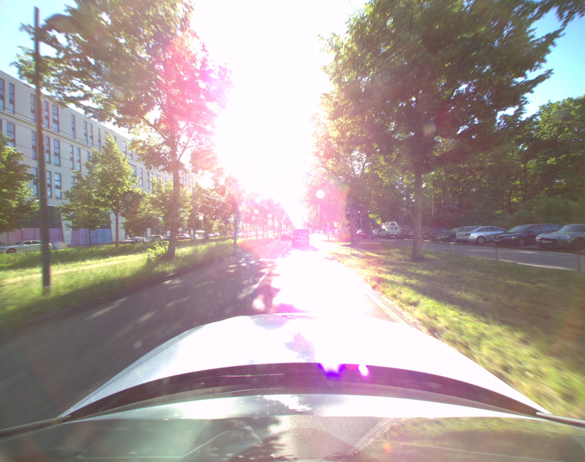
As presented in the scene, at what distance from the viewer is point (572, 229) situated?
44.2 feet

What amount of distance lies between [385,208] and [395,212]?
1.98m

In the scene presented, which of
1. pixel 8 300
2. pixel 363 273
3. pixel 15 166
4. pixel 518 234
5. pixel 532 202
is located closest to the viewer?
pixel 8 300

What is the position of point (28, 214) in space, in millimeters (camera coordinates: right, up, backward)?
(-25631, 1415, -20933)

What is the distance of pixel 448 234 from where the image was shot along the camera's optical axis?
2136cm

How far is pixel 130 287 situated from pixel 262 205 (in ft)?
80.6

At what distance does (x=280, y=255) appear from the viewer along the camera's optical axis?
14.1 meters

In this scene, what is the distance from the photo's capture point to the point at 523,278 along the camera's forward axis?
566cm

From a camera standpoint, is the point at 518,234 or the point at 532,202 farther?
the point at 532,202

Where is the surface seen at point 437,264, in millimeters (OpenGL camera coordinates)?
(5178, -1260, -8029)

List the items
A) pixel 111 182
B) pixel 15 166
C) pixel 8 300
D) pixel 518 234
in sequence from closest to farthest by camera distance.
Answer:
1. pixel 8 300
2. pixel 15 166
3. pixel 518 234
4. pixel 111 182

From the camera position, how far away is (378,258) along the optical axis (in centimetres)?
1062

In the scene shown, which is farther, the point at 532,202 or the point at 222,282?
the point at 532,202

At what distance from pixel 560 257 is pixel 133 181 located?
2926 cm

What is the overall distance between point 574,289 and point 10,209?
35847 mm

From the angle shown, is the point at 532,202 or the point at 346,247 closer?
the point at 346,247

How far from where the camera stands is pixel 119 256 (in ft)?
49.4

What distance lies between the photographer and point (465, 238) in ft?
60.7

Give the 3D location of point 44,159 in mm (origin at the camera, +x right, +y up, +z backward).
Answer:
(-5661, 1565, -4911)

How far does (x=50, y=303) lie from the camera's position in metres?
4.28

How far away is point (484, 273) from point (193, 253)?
12389 mm

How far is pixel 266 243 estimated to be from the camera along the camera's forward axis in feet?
87.2

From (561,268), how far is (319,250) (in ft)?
41.6
